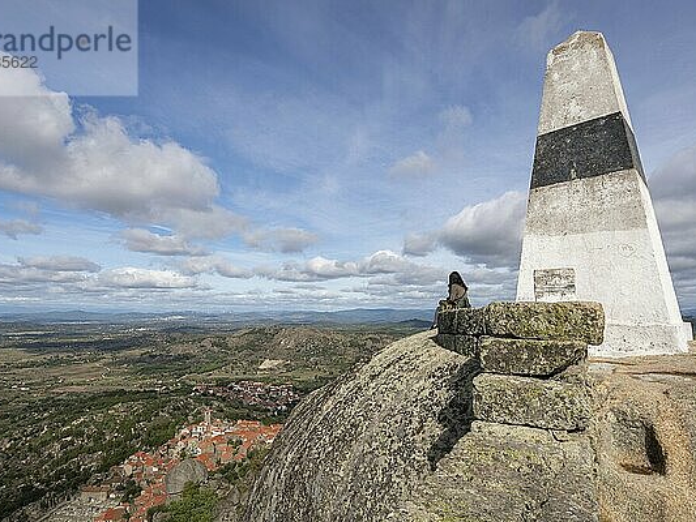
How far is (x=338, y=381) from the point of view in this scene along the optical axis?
639 centimetres

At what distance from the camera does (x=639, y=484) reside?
3.67 m

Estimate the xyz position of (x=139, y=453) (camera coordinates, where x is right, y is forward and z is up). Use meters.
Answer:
(-34.47, 72.84, -31.76)

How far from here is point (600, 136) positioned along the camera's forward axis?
8.00 meters

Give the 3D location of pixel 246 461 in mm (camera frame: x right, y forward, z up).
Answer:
(-12042, 52511, -23631)

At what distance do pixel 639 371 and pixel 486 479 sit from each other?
3.47 m

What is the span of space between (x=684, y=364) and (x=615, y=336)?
1486 mm

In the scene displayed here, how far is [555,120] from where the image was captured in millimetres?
8633

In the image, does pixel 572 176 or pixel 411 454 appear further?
pixel 572 176

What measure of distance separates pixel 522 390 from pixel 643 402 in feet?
5.60

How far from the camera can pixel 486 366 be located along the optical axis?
3.81 meters

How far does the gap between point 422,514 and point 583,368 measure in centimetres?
170

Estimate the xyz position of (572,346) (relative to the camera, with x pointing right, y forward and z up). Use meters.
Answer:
(1.76, 3.59, -0.67)

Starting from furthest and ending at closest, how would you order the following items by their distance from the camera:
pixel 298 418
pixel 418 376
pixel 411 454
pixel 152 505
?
1. pixel 152 505
2. pixel 298 418
3. pixel 418 376
4. pixel 411 454

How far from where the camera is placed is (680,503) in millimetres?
3572

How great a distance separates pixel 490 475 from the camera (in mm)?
3111

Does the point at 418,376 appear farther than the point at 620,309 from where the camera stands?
No

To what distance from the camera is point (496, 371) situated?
3749mm

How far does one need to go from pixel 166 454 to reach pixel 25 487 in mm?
23754

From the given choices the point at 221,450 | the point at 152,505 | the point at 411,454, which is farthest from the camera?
the point at 221,450

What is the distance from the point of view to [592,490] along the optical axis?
2940mm

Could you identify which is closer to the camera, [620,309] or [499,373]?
[499,373]

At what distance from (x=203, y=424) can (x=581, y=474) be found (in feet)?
280
